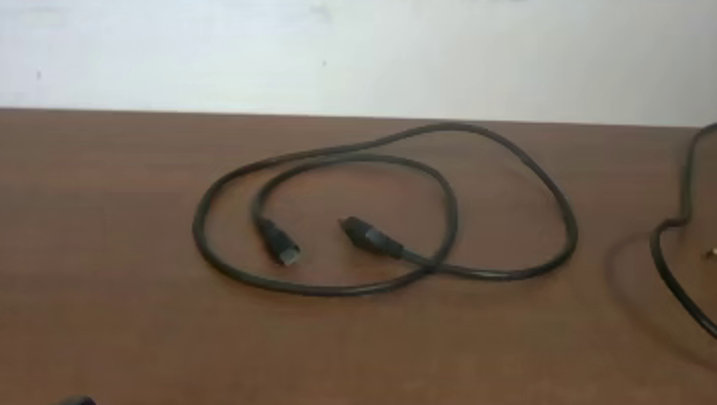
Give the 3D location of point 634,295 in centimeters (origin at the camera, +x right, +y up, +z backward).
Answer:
(16.9, -5.7, -38.8)

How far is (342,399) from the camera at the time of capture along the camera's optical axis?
1.077 ft

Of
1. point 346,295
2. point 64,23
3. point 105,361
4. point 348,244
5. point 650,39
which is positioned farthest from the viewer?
point 64,23

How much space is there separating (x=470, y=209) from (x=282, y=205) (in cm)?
13.8

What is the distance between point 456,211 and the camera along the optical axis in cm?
47.7

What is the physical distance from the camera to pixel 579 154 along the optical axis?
55.5cm

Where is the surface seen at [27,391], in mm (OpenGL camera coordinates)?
(-161, -93, -344)

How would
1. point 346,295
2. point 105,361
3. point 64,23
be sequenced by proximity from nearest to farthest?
point 105,361 < point 346,295 < point 64,23

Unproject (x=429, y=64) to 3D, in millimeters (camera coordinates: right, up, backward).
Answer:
(66, 125, -598)

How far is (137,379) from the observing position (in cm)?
34.7

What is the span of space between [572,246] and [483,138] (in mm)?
180

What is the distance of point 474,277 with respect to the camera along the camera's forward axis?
409mm

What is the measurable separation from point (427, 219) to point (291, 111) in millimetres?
223

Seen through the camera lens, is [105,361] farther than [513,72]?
No

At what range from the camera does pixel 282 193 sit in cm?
51.0

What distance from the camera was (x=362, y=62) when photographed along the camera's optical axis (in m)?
0.604

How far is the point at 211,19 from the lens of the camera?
601 mm

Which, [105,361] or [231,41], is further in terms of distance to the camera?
[231,41]

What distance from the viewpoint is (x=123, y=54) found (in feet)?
2.053

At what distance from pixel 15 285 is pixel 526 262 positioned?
31.3 cm

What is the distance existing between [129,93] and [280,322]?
0.356 m

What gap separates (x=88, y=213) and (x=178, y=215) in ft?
0.209

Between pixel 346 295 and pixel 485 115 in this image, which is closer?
pixel 346 295
